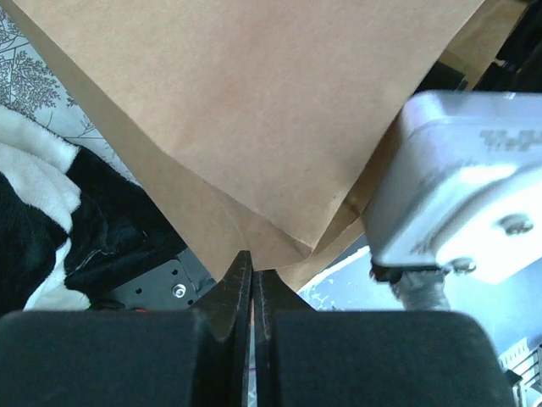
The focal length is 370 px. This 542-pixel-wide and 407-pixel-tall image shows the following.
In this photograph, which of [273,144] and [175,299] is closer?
[273,144]

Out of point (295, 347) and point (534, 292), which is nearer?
point (295, 347)

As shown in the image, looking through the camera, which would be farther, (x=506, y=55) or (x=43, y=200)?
(x=43, y=200)

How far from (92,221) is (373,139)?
0.28 m

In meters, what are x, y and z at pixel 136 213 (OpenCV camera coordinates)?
(-0.129, 0.009, 0.346)

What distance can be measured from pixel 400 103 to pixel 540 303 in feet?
2.49

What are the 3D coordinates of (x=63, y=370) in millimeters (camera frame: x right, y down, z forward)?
(-17, 14, 30)

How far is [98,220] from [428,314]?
33.3 cm

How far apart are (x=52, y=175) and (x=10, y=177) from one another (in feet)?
0.12

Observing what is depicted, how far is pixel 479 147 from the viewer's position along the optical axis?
0.249ft

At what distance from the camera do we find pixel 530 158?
0.07m

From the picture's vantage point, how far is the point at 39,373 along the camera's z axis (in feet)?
0.10

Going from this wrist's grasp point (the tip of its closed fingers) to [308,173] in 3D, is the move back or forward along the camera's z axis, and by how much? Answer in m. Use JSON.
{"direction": "back", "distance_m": 0.047}

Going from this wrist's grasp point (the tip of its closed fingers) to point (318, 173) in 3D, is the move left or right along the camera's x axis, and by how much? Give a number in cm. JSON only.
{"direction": "right", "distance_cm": 2.0}

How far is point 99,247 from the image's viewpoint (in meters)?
0.32

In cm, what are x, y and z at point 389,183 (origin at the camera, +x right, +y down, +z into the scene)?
(3.0, -0.5, 9.2)

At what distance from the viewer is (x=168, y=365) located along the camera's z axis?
30mm

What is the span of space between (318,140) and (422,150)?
3.0 cm

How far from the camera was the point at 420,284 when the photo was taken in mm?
102

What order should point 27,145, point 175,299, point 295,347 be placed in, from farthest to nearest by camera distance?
point 175,299 > point 27,145 > point 295,347

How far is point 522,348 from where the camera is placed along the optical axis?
2.211ft

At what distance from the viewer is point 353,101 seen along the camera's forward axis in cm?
9.9

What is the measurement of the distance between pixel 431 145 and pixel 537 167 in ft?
0.06

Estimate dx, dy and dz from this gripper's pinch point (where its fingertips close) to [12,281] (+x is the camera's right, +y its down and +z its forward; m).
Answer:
(-0.160, 0.030, 0.078)

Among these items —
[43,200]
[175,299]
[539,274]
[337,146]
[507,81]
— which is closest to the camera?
[337,146]

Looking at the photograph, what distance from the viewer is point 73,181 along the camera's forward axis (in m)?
0.31

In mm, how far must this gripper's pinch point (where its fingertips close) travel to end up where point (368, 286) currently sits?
384
